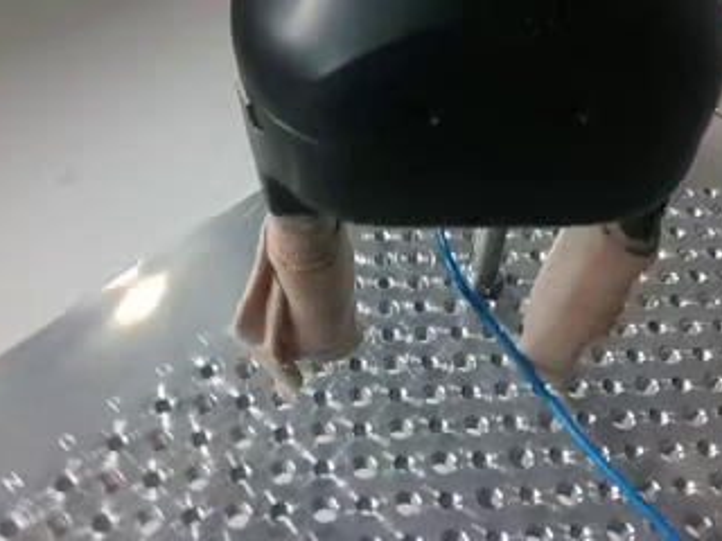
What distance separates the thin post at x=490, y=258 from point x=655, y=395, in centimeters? It's about 8.4 cm.
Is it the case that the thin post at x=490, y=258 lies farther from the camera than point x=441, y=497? Yes
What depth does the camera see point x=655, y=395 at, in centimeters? It's 26.0 cm away.
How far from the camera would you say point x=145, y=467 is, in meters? It's roughly 0.236 m from the lens.
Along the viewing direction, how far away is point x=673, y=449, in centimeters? Its depth is about 24.5 cm.
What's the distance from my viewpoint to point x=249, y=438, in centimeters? Its depth is about 24.4 cm.
